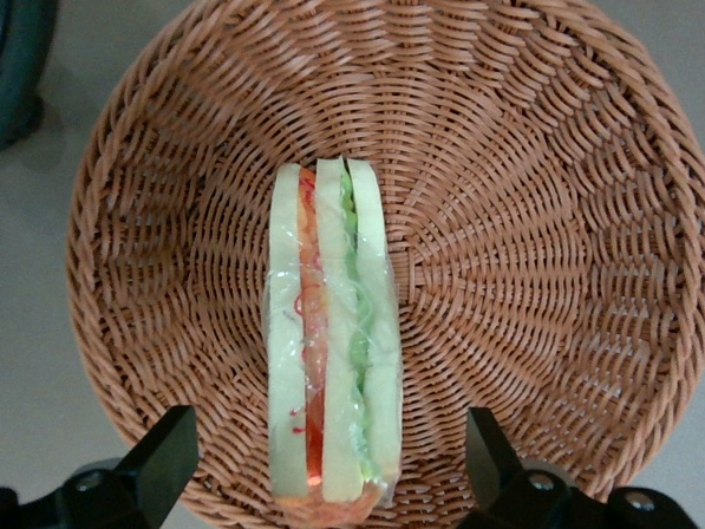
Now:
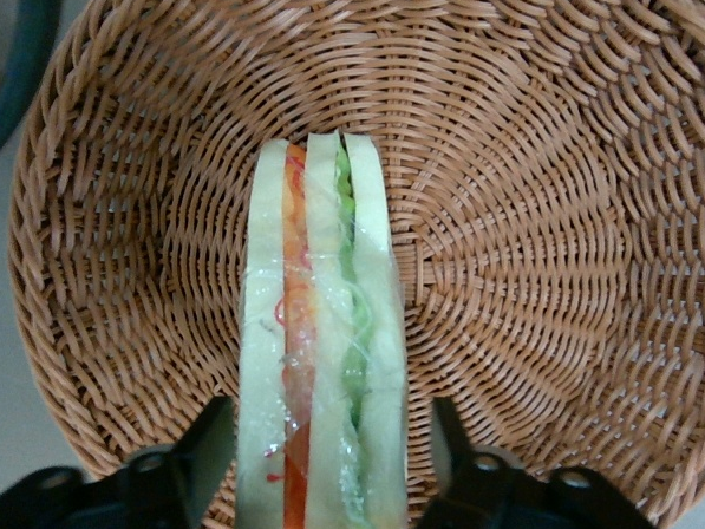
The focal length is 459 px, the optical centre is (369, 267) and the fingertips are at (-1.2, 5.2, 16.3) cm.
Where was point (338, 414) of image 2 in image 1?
[347, 382]
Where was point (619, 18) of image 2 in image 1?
[570, 66]
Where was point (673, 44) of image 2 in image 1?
[613, 88]
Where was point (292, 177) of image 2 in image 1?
[304, 196]
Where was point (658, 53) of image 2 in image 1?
[603, 94]
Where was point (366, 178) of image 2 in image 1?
[366, 197]
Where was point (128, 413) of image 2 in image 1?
[161, 398]
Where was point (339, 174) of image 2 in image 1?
[344, 193]
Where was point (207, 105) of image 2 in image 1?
[230, 134]
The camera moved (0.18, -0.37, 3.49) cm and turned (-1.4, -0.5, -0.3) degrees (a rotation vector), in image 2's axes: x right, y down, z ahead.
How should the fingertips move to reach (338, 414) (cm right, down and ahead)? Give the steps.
Match in image 1: (347, 382)
Lens distortion: small
Without the rotation = (347, 382) rotated by (1.4, 0.5, 0.3) degrees = (351, 370)
Parallax in y = 370 - 414 = -44 px
Pixels from centre = 370 - 267 = 103 px
Depth = (focal length * move down - pixels from centre * move ahead) / parallax = (459 * (-0.37) - 103 * 3.49) / (-44) = (-169.83 - 359.47) / (-44) = -529.3 / (-44) = 12.0 cm
Right of the camera = (x - centre x) * depth / focal length = (338 - 369) * 12.0 / 459 = -0.8 cm
Down from the camera = (y - centre y) * depth / focal length = (414 - 267) * 12.0 / 459 = 3.8 cm
From the fingertips = (right, down, depth) - fingertips = (-0.8, 3.8, 12.0) - (-1.2, 5.2, 16.3) = (0.4, -1.4, -4.3) cm
Would the fingertips close on that exact spot? no
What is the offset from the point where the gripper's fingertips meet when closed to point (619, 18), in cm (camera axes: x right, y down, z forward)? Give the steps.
Match in image 1: (570, 66)
Lens distortion: small
Without the rotation = (570, 66) rotated by (1.4, 0.5, 0.3) degrees = (578, 53)
Parallax in x = 578 - 619 = -41 px
Pixels from centre = 578 - 369 = 209 px
Depth = (focal length * move right - pixels from centre * move ahead) / parallax = (459 * 0.18 - 209 * 3.49) / (-41) = (82.62 - 729.41) / (-41) = -646.79 / (-41) = 15.8 cm
Right of the camera = (x - centre x) * depth / focal length = (619 - 369) * 15.8 / 459 = 8.6 cm
Down from the camera = (y - centre y) * depth / focal length = (18 - 267) * 15.8 / 459 = -8.6 cm
From the fingertips = (right, down, depth) - fingertips = (8.6, -8.6, 15.8) - (-1.2, 5.2, 16.3) = (9.8, -13.8, -0.5) cm
Would the fingertips close on that exact spot? no
